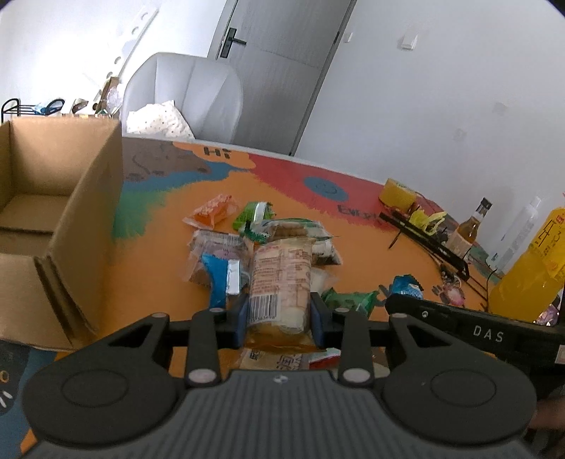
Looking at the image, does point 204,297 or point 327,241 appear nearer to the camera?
point 204,297

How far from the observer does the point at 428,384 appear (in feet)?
0.162

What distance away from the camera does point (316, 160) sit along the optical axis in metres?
1.827

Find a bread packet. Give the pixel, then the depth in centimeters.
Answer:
[283, 278], 13.7 centimeters

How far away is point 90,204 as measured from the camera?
14.4 centimetres

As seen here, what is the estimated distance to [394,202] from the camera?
1.799ft

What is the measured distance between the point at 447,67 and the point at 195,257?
1212mm

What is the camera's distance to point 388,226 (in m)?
0.478

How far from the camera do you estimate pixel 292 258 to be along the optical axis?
0.472ft

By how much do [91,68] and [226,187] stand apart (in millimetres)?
1885

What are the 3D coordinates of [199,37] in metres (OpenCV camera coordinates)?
(-0.559, -1.397, 1.385)

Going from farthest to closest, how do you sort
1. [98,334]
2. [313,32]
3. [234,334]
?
[313,32], [98,334], [234,334]

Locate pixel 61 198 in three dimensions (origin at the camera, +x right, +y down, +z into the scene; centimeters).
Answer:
(-26.2, -4.6, 23.3)

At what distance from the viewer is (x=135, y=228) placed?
0.256m

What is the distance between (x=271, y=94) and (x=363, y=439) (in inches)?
82.59

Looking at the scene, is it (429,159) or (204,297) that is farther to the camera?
(429,159)

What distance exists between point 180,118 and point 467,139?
109.0 centimetres

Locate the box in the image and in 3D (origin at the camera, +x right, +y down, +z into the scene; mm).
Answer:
(70, 218), at (-113, -10, 109)

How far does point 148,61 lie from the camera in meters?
0.768
